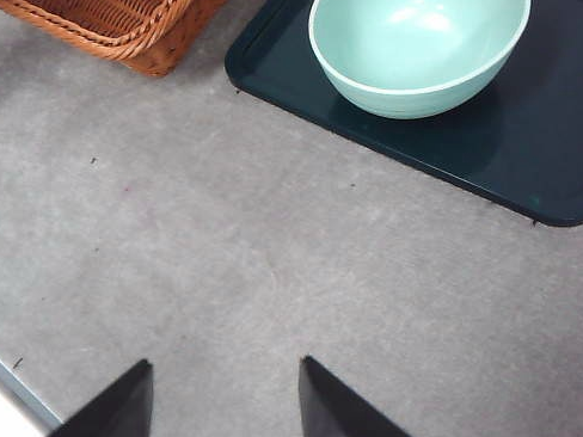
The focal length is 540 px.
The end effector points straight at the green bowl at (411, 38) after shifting 126 millimetres to the right and 71 millimetres up.
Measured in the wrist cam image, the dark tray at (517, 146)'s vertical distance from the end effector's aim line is 13 millimetres up.
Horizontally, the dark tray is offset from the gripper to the right.
